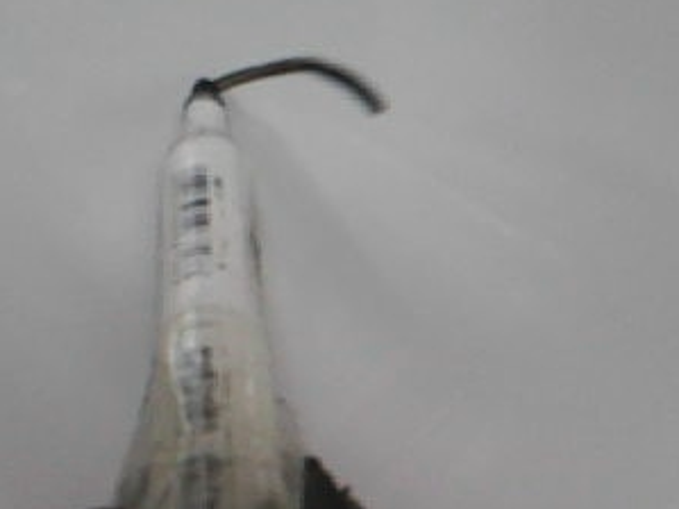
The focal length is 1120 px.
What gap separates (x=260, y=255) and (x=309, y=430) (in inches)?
1.31

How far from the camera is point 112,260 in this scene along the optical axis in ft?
0.75

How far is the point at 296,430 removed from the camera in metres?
0.20

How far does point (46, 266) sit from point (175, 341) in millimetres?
82

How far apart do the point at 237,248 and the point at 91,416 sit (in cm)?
5.7

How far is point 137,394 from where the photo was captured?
22.7cm

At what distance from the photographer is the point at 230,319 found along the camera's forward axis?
18.4 cm

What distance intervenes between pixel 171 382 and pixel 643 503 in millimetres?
100

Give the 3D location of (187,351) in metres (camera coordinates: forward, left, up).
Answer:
(0.153, 0.021, -0.013)

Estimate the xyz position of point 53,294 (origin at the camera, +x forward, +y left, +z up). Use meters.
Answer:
(0.230, 0.060, -0.008)

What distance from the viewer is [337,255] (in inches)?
8.29

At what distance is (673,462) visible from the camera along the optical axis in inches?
7.90

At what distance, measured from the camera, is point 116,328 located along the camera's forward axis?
0.743ft

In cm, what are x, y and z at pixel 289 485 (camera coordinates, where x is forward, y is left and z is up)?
(17.4, 0.8, -3.6)

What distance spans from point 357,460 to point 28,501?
0.245ft

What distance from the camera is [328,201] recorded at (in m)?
0.21

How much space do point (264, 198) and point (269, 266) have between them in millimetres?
14

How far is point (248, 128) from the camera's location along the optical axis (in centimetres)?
21.7
